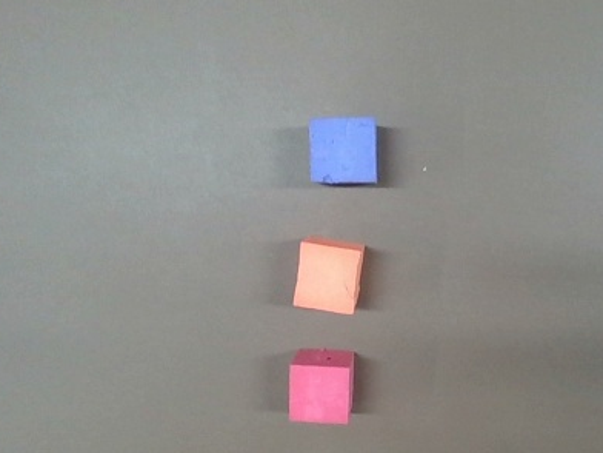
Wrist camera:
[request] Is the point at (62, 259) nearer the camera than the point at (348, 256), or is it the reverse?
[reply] The point at (348, 256).
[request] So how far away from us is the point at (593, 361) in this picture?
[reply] Approx. 59.3 cm.
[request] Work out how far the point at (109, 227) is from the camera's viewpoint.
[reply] Approx. 66.4 cm.
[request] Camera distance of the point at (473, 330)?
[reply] Approx. 61.2 cm.
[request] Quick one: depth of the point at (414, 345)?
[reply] Approx. 62.2 cm.
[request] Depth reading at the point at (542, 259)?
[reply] Approx. 59.6 cm.
